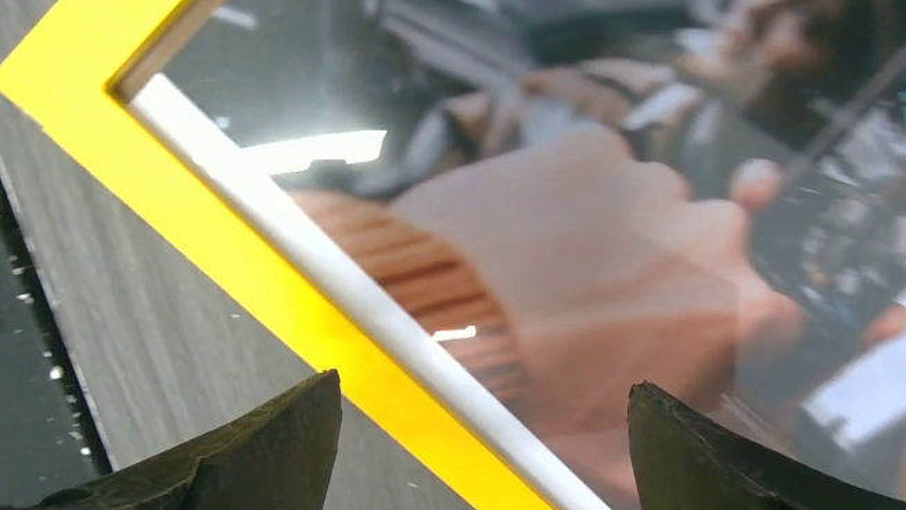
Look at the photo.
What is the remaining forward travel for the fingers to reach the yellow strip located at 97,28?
81 millimeters

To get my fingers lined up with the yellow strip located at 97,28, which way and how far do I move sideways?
104 millimeters to the left

